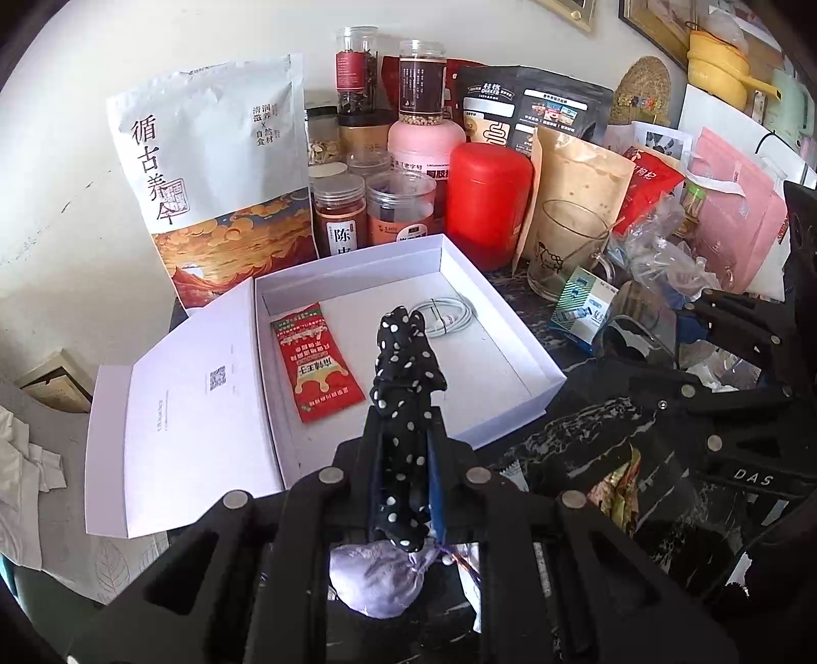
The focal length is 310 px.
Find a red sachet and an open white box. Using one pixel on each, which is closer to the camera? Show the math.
Red sachet: at (314, 360), depth ≈ 29.0 cm
Open white box: at (525, 339), depth ≈ 26.3 cm
Comparison: 26.3 < 29.0
Answer: open white box
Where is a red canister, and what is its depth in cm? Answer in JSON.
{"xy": [485, 202], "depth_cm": 32.9}
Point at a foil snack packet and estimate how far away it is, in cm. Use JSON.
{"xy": [621, 489], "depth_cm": 15.5}
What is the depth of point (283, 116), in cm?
22.3
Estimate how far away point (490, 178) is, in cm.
30.7
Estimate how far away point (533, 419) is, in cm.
26.3
